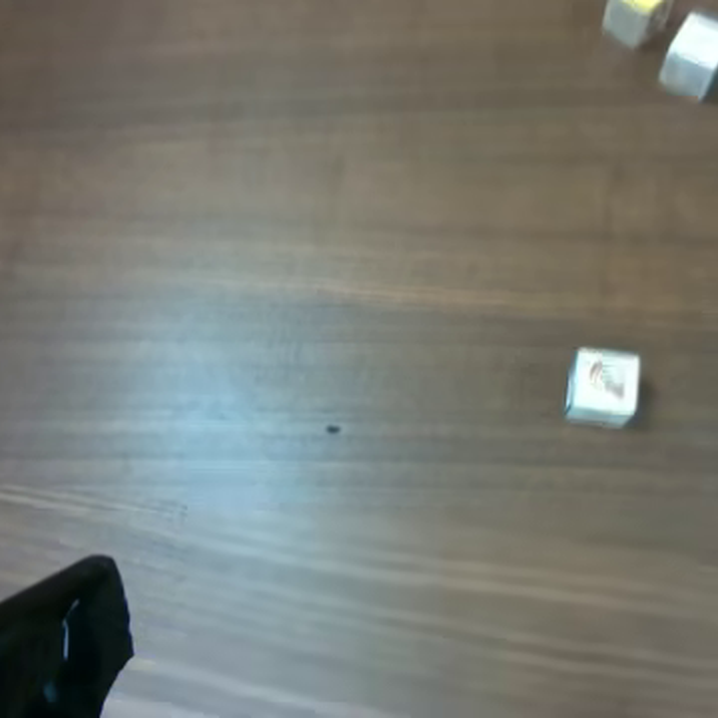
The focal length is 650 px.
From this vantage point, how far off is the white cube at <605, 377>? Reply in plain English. By my estimate, the white cube at <605, 377> is 12.5 inches from the camera.
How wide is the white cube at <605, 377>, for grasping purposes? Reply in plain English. To fit around the white cube at <605, 377>, the fingers should spread 1.4 inches.
